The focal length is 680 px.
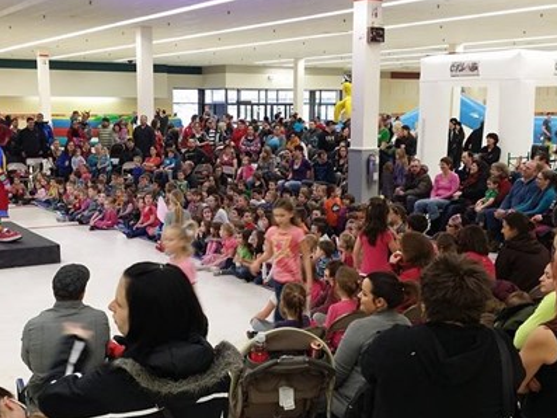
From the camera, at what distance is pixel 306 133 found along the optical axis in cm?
1572

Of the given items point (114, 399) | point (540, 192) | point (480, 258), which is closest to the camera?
point (114, 399)

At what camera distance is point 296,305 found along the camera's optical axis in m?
4.16

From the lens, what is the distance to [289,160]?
11226mm

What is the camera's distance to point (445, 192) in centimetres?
906

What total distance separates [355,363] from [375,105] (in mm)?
7804

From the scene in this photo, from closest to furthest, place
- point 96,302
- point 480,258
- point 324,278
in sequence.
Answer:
point 480,258
point 324,278
point 96,302

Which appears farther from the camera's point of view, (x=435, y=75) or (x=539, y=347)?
(x=435, y=75)

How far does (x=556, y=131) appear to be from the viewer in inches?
527

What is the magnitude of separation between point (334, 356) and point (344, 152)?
887cm

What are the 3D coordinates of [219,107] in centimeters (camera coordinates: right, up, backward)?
(-272, 469, -3147)

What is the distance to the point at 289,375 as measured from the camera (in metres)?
2.63

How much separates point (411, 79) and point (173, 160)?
2438 centimetres

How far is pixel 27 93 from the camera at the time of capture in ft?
90.2

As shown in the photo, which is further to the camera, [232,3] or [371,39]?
[232,3]

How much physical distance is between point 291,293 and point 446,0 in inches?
367

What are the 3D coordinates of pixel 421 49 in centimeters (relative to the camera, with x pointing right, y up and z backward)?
(471, 526, -2291)

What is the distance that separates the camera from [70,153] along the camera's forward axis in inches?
526

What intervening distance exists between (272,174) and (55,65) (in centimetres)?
1970

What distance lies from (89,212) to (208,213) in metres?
3.10

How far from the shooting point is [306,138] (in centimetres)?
1549

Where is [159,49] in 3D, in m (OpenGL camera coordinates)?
(-3.98, 5.30, -22.65)

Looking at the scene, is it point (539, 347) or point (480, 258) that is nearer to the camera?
point (539, 347)
